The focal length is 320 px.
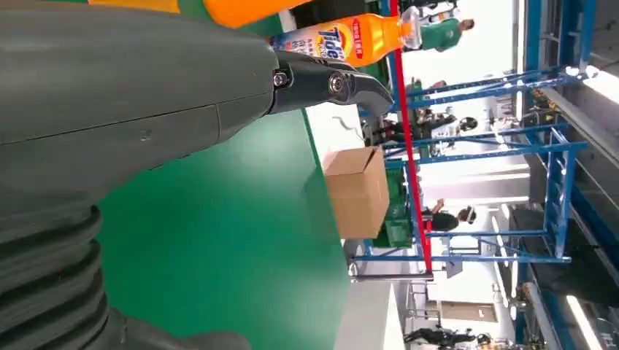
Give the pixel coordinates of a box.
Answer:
[358,191]

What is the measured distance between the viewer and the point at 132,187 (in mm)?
325

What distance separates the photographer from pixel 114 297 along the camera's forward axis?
0.977ft

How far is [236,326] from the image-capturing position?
1.498 feet
